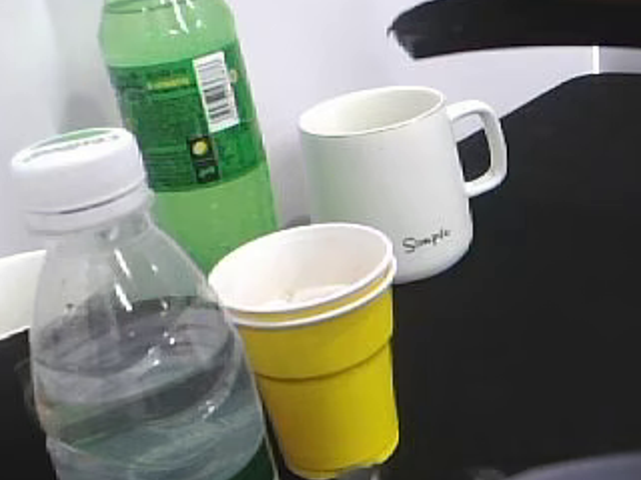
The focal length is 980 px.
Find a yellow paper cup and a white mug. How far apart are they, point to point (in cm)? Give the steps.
Yellow paper cup: at (311, 315), depth ≈ 34.7 cm
White mug: at (383, 165), depth ≈ 50.8 cm
Gap across the image ≈ 7.5 cm
Depth gap = 50.8 - 34.7 = 16.1 cm
Straight-line distance = √(gap across the image² + depth gap²) = √(7.5² + 16.1²) = 17.8 cm
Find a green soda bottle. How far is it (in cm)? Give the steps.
Position in the image: (169, 41)
Edge pixels: (109, 70), (235, 38)
Size in pixels = √((235 - 109)² + (70 - 38)²) = 130 px
Physical size ≈ 5.7 cm
Depth = focal length · physical size / size in pixels = 980 · 5.7 / 130 = 43.0 cm
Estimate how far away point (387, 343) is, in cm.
37.7
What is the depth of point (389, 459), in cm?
38.8
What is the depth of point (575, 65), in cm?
81.1
